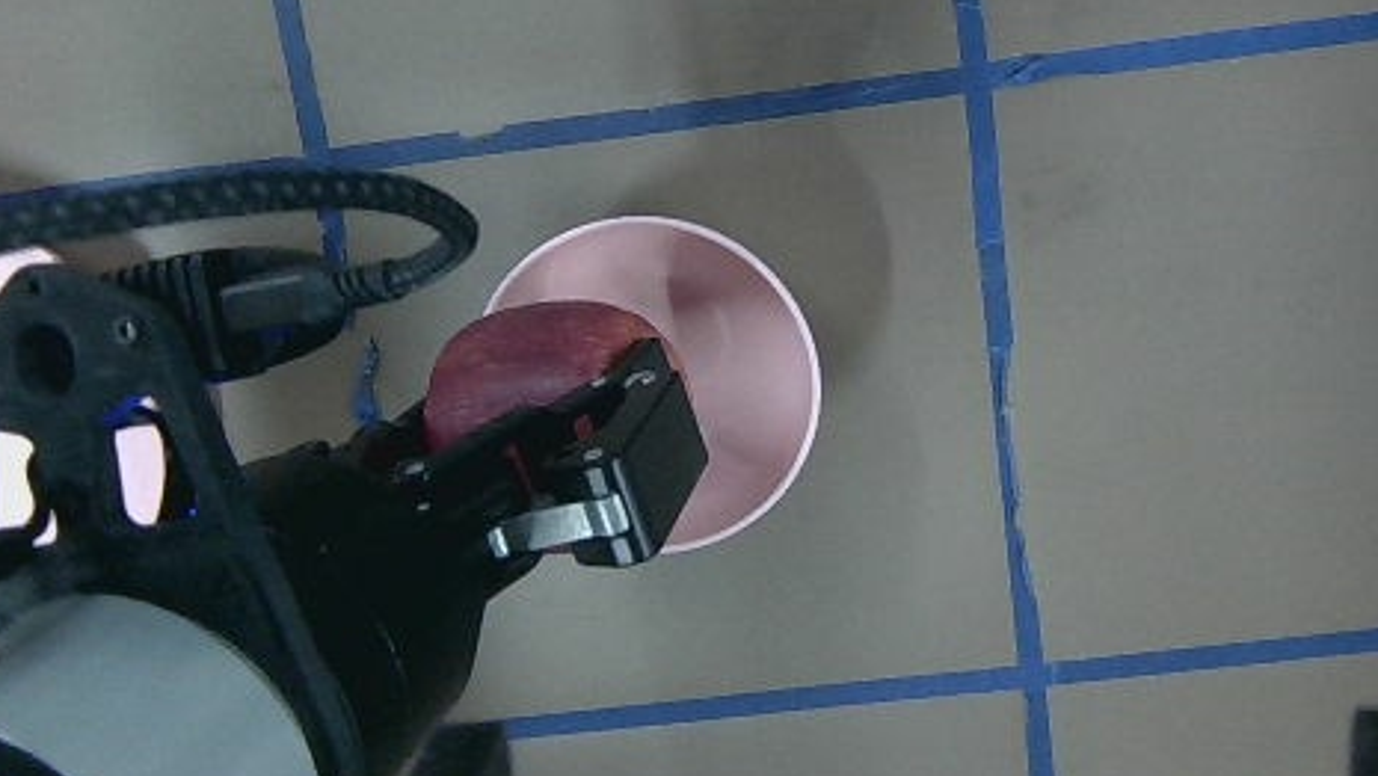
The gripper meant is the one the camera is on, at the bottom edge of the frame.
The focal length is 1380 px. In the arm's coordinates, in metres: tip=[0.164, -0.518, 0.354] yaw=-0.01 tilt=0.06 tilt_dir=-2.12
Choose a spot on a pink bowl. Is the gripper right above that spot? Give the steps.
Pink bowl: at (739, 336)
Where the gripper would land: (888, 263)
Offset right in the image ~ -0.057 m
Offset up in the image ~ -0.027 m
Image right, in the arm's axes = (cos(yaw), sin(yaw)) = (cos(-0.01), sin(-0.01)) = (1.000, -0.010)
Image up, in the arm's axes = (-sin(yaw), cos(yaw)) = (0.010, 1.000)
Move = offset right * image right + offset up * image up = -0.057 * (1.000, -0.010) + (-0.027) * (0.010, 1.000) = (-0.057, -0.026) m
Goal = tip + move = (0.164, -0.518) + (-0.057, -0.026) = (0.107, -0.544) m
Distance to move = sqrt((-0.057)**2 + (-0.026)**2) = 0.063 m
Lined up (within 0.02 m)? 0.063 >= 0.02, so no
